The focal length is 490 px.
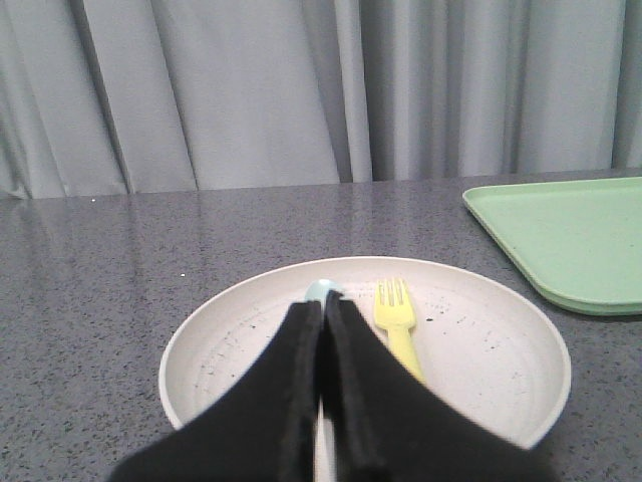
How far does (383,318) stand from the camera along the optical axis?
11.99 inches

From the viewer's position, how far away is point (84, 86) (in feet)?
2.054

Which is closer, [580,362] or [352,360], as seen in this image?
[352,360]

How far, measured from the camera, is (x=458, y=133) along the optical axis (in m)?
0.649

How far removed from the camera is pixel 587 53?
1.947ft

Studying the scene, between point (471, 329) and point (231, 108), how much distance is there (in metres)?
0.448

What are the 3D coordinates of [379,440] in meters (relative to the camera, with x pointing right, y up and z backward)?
(0.007, -0.028, -0.063)

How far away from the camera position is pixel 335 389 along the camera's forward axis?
0.091 metres

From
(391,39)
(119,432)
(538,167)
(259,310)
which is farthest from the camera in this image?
(538,167)

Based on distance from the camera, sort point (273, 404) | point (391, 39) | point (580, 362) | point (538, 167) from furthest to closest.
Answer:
point (538, 167), point (391, 39), point (580, 362), point (273, 404)

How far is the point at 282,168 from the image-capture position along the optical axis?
0.659 metres

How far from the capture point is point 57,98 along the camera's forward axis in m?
0.623

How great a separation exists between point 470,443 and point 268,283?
0.275 metres

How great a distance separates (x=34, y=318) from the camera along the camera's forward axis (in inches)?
14.06

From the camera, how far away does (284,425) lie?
6.7 centimetres

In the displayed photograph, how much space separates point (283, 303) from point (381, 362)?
0.249 meters

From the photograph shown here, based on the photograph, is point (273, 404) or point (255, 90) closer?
point (273, 404)

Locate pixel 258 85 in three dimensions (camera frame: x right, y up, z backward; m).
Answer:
(-0.080, 0.167, -0.621)

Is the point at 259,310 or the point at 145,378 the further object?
the point at 259,310

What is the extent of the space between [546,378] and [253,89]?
0.496m

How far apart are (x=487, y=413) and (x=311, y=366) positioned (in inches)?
6.83

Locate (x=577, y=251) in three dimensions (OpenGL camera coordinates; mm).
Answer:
(205, -26, -398)

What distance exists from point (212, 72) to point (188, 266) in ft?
0.963
